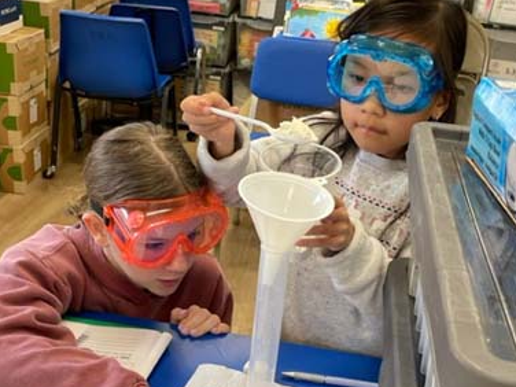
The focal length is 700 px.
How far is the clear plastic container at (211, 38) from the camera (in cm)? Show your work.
Endpoints: (214, 16), (215, 68)
Real span ≈ 35.3 cm
Apparent span = √((215 - 214)² + (68 - 16)²) = 52 px
Depth = focal length × real span / apparent span = 700 × 35.3 / 52 = 475.2 cm
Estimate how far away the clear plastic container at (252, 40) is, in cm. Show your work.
Endpoints: (248, 18), (248, 70)
Real span ≈ 35.3 cm
Apparent span = 70 - 18 = 52 px
Depth = focal length × real span / apparent span = 700 × 35.3 / 52 = 475.2 cm
